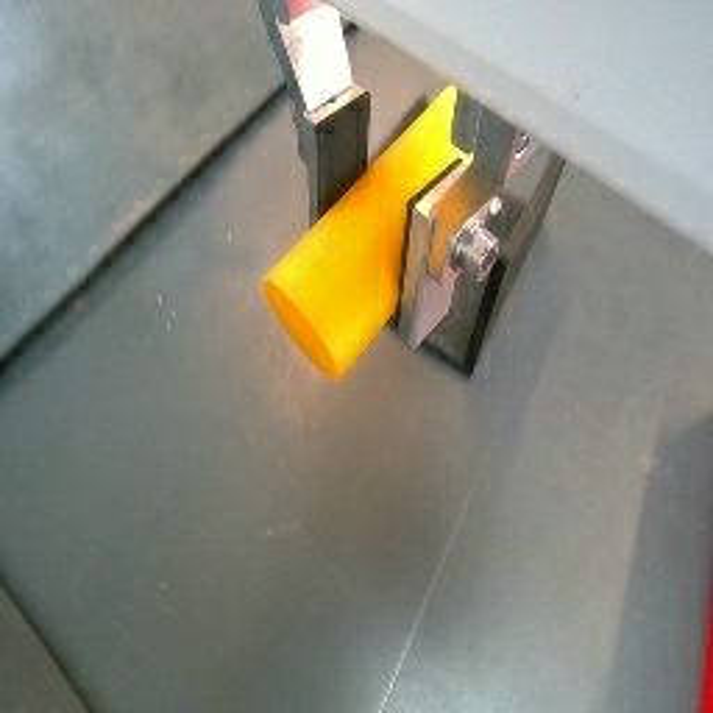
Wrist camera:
Q1. Order the spot at pixel column 388, row 51 and the spot at pixel column 187, row 87 by distance to the camera: which is closest?
A1. The spot at pixel column 187, row 87.

Q2. What's the depth to the spot at pixel column 516, row 190? No need to be exact.
A2. 323 millimetres.

Q3. Looking from the camera, how much further away is the spot at pixel column 352, row 563 than the spot at pixel column 402, row 154? No need to be exact.
A3. 64 millimetres.

Q4. The spot at pixel column 591, row 157 or the spot at pixel column 65, row 669, farther from camera?
A4. The spot at pixel column 65, row 669.

Q5. Please determine how far apart the spot at pixel column 591, row 157 and the spot at pixel column 402, row 154 are. No need to be exact.
A5. 90 millimetres.

